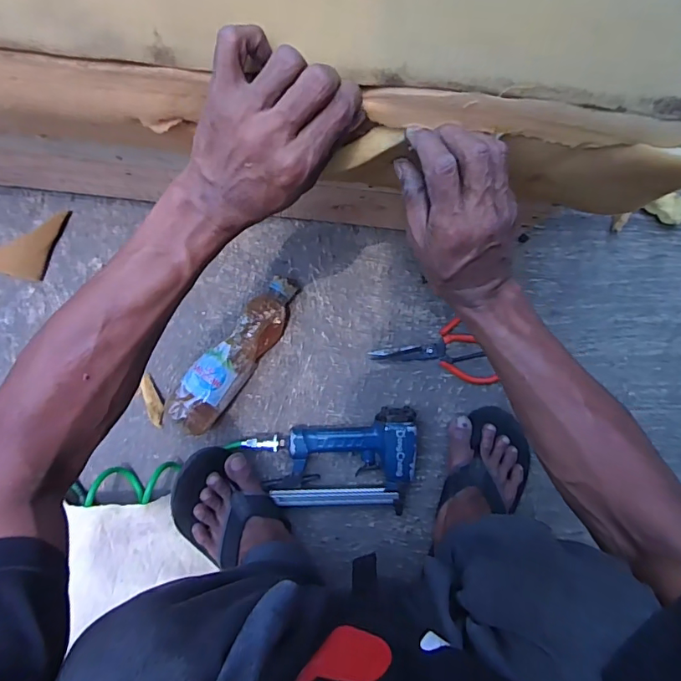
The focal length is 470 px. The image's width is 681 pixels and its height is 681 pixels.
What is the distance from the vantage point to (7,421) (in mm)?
303

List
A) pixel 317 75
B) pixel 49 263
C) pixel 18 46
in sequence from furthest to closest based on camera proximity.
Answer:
pixel 49 263 > pixel 18 46 > pixel 317 75

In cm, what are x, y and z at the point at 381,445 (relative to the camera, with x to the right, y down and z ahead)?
(5.3, 13.8, 62.0)

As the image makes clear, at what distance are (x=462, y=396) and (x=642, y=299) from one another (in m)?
0.305

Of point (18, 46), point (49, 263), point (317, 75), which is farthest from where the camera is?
point (49, 263)

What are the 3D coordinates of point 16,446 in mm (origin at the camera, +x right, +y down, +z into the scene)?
(-206, 67, 299)

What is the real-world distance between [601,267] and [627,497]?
45.6 cm

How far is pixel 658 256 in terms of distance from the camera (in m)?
0.694

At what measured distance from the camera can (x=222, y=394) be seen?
597mm

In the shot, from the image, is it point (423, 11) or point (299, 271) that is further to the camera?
point (299, 271)

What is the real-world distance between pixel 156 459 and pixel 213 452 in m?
0.097

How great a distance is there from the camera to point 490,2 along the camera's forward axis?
12.37 inches

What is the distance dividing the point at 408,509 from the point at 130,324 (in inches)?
19.31

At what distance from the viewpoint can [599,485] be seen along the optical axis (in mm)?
350

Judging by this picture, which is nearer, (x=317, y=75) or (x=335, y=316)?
(x=317, y=75)

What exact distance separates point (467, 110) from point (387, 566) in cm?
58.4

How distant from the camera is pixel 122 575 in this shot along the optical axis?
582mm

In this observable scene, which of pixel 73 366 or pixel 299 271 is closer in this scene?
pixel 73 366

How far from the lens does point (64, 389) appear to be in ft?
1.022

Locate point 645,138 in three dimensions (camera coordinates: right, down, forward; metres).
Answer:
(0.233, -0.154, 0.360)

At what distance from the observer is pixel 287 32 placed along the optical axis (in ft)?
1.014

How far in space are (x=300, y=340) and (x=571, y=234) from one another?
1.396 feet

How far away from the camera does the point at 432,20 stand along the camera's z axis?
1.029 feet
